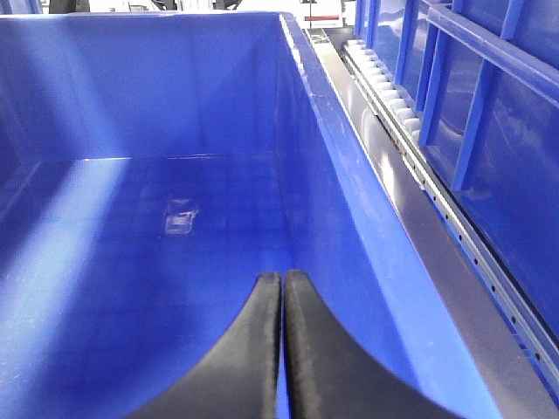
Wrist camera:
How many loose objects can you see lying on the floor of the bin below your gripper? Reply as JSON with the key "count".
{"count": 1}
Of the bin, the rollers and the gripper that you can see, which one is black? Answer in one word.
Gripper
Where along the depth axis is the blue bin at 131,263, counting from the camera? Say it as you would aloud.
Fifteen inches.
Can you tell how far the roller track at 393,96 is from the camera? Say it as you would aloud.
Twenty-eight inches.
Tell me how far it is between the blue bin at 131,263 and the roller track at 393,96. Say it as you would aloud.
Twenty inches.
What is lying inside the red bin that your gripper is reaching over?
The bin under your gripper is blue, not red, and a small clear or whitish item lies inside it.
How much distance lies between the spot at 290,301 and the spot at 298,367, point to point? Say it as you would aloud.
One inch.
